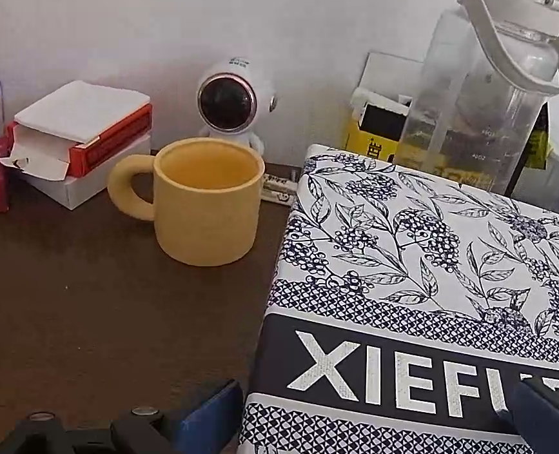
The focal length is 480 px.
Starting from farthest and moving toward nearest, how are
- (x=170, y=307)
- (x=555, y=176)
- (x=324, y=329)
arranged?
(x=555, y=176)
(x=170, y=307)
(x=324, y=329)

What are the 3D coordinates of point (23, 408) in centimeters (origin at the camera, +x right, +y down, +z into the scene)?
(-17.9, 11.4, 27.6)

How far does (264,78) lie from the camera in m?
0.48

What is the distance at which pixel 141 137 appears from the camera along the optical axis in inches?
20.16

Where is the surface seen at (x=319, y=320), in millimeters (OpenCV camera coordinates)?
(12, 28, 146)

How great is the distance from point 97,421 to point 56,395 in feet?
0.12

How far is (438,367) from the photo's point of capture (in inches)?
5.38

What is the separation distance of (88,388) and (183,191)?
0.16 metres

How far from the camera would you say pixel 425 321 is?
0.15 m

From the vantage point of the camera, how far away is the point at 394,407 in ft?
0.41

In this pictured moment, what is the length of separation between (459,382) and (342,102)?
452 millimetres

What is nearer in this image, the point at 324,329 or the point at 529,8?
the point at 324,329

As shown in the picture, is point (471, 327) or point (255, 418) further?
point (471, 327)

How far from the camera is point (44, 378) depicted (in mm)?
298

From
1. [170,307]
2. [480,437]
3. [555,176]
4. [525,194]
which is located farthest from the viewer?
[525,194]

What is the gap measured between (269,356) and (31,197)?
42.1cm

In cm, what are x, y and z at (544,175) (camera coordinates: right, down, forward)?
(29.7, -6.4, 48.7)

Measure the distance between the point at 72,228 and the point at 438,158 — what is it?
1.108ft

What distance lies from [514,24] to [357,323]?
10.72 inches

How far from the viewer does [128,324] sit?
1.150 feet

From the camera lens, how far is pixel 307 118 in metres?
0.56

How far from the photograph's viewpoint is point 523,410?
0.392 ft
